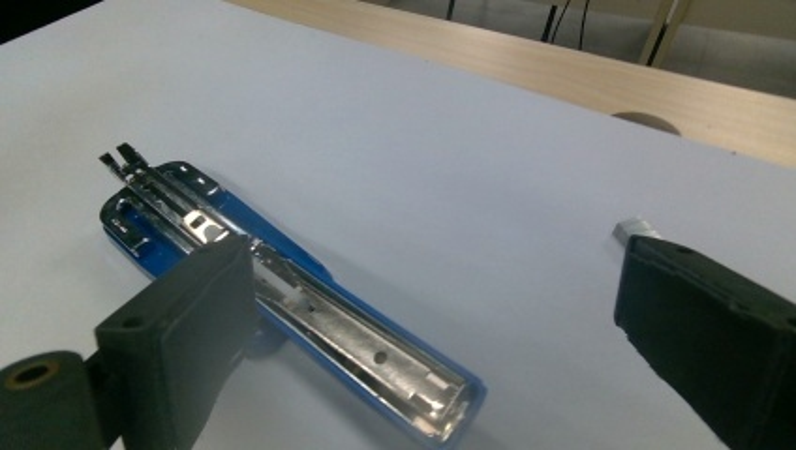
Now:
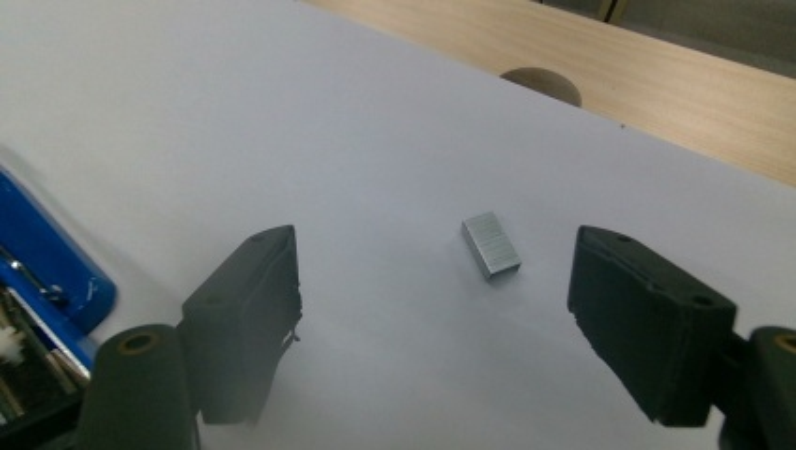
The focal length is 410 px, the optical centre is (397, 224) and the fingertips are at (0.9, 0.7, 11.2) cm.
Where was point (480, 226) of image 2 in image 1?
[631, 226]
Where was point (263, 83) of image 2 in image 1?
[419, 125]
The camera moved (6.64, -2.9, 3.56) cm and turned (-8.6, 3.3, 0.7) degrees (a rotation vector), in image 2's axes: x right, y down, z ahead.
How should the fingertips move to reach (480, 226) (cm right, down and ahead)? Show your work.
Same point in image 1: (631, 226)
Lens distortion: small
Corrected for the turn = (631, 226) rotated by (8.6, -3.3, -0.7) degrees = (603, 162)
Parallax in x = 603 - 480 = 123 px
Pixels from centre = 603 - 397 = 206 px
Depth = (focal length * move right - pixels from centre * move ahead) / parallax = (410 * 6.64 - 206 * 3.56) / 123 = (2722.4 - 733.36) / 123 = 1989.04 / 123 = 16.2 cm
Right of the camera = (x - centre x) * depth / focal length = (480 - 397) * 16.2 / 410 = 3.3 cm
Down from the camera = (y - centre y) * depth / focal length = (226 - 224) * 16.2 / 410 = 0.1 cm
Offset = (right, down, depth) - fingertips = (3.3, 0.1, 16.2) - (0.9, 0.7, 11.2) = (2.4, -0.6, 5.0) cm
Between the fingers? no
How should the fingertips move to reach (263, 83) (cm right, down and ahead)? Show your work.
Same point in image 1: (419, 125)
Lens distortion: small
Corrected for the turn = (419, 125) rotated by (8.6, -3.3, -0.7) degrees = (394, 57)
Parallax in x = 394 - 263 = 131 px
Pixels from centre = 394 - 397 = -3 px
Depth = (focal length * move right - pixels from centre * move ahead) / parallax = (410 * 6.64 - (-3) * 3.56) / 131 = (2722.4 - (-10.68)) / 131 = 2733.08 / 131 = 20.9 cm
Right of the camera = (x - centre x) * depth / focal length = (263 - 397) * 20.9 / 410 = -6.8 cm
Down from the camera = (y - centre y) * depth / focal length = (83 - 224) * 20.9 / 410 = -7.2 cm
Offset = (right, down, depth) - fingertips = (-6.8, -7.2, 20.9) - (0.9, 0.7, 11.2) = (-7.7, -7.9, 9.7) cm
Between the fingers? no
